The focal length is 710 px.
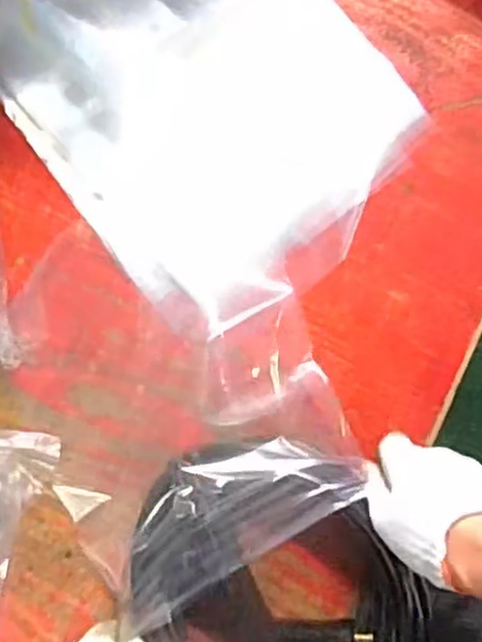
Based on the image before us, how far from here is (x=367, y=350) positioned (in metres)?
0.61

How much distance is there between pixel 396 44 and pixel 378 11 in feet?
0.12

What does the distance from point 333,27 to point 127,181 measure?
0.775 feet

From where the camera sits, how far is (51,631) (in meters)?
0.61

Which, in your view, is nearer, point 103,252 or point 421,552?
point 421,552

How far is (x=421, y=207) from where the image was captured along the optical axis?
0.63 metres

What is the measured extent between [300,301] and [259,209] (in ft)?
0.31

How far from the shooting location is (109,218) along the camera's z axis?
626mm

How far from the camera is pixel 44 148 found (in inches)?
25.13

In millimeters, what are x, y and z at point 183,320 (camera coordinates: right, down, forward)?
(-48, -2, 621)

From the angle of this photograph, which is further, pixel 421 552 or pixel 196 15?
pixel 196 15

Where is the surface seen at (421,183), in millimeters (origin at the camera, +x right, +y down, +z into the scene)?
(165, -126, 629)

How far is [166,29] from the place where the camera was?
598 mm

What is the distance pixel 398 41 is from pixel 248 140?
6.96 inches

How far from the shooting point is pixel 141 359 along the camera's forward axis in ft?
2.04

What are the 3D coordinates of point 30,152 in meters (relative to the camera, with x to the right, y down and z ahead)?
(-0.184, -0.151, 0.637)

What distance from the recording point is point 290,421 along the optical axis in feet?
2.01

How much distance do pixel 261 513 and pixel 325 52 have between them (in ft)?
1.32

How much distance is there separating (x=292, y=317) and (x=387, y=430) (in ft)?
0.42

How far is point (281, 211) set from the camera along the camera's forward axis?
630mm

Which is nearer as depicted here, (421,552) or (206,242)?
(421,552)
